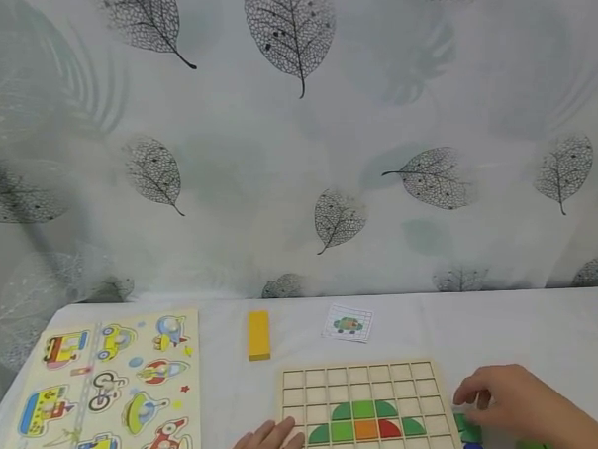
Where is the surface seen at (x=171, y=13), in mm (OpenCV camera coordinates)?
(-131, -244, 532)

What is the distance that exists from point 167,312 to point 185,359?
0.113m

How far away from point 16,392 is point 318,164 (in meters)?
0.523

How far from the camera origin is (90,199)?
702 mm

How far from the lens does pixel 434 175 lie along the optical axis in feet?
2.116

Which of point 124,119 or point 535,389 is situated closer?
point 535,389

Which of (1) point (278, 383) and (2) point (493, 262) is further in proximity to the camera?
(2) point (493, 262)

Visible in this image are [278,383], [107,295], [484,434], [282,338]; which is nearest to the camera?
[484,434]

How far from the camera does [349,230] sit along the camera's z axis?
0.689 metres

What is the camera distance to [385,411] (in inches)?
22.20

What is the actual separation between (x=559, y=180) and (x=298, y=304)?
44.5 cm

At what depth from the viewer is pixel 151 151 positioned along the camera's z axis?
653 mm

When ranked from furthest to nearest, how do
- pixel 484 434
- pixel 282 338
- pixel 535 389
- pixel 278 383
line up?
pixel 282 338 → pixel 278 383 → pixel 484 434 → pixel 535 389

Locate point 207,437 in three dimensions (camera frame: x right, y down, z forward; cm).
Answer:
(-11.1, 28.6, 56.1)

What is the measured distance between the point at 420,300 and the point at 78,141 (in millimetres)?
554

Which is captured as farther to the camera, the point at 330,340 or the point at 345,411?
the point at 330,340

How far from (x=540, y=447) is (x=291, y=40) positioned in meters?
0.592

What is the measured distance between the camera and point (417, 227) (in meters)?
0.690

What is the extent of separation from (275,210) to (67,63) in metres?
0.309

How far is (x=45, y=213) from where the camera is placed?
2.303 feet

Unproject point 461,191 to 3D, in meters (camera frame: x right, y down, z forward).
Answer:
(0.230, -0.052, 0.646)

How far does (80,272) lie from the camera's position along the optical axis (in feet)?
2.505

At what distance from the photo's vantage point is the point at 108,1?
21.58 inches
